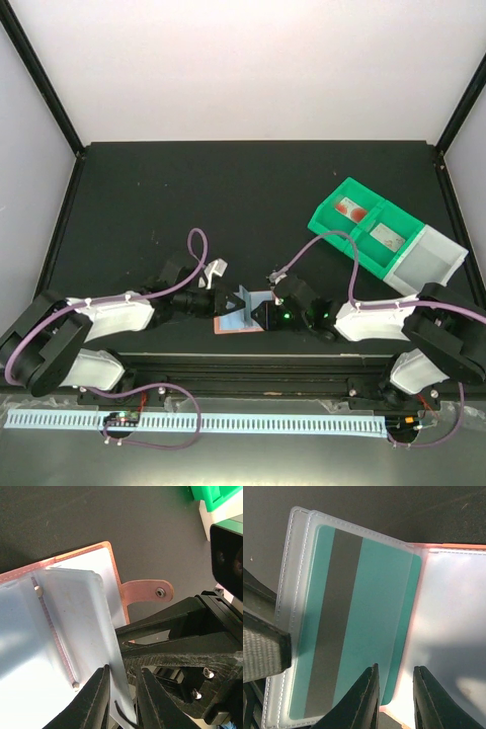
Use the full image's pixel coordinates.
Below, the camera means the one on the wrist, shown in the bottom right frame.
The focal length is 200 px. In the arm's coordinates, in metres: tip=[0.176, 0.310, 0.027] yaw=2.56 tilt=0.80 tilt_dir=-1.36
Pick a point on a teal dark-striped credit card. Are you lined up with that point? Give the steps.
Teal dark-striped credit card: pixel (377, 612)
Spot straight below the gripper: (412, 671)
Gap right in the image ≈ -0.007 m
Gap up in the image ≈ 0.031 m
Image right, in the arm's axes = (cos(yaw), sin(yaw)) = (cos(2.56), sin(2.56)) = (-0.836, 0.549)
Image up, in the arm's axes = (-sin(yaw), cos(yaw)) = (-0.549, -0.836)
Move = gap right × image right + gap up × image up = -0.007 × (-0.836, 0.549) + 0.031 × (-0.549, -0.836) = (-0.011, -0.030) m
Goal = tip + move = (0.176, 0.310) + (-0.011, -0.030) = (0.165, 0.280) m
Length of the move = √((-0.011)² + (-0.030)²) = 0.032 m
Lined up (within 0.02 m)? 0.032 ≥ 0.02, so no
